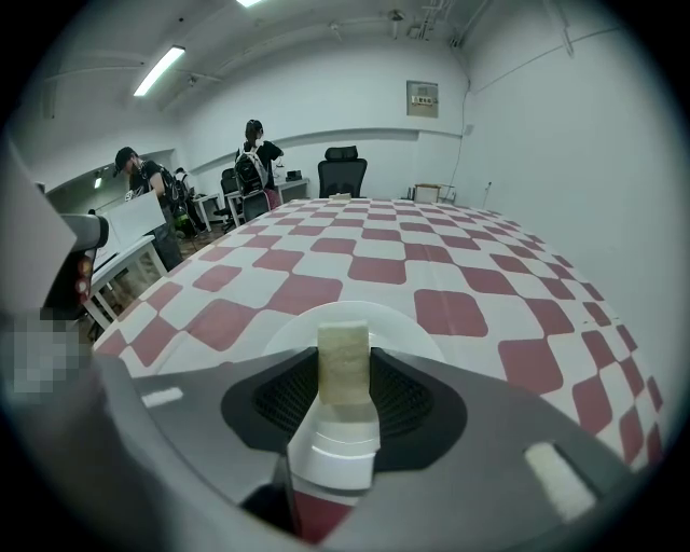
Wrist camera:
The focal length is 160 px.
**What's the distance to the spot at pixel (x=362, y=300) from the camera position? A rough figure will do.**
193 millimetres

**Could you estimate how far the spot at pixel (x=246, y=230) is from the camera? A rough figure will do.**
435 millimetres

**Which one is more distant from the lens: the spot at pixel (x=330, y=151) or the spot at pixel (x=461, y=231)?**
The spot at pixel (x=330, y=151)

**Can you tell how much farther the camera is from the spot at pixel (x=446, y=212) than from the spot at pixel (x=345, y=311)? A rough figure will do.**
343 millimetres

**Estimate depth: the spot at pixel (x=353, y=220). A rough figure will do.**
445 millimetres

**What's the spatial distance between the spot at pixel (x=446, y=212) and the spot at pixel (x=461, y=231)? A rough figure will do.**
183 millimetres

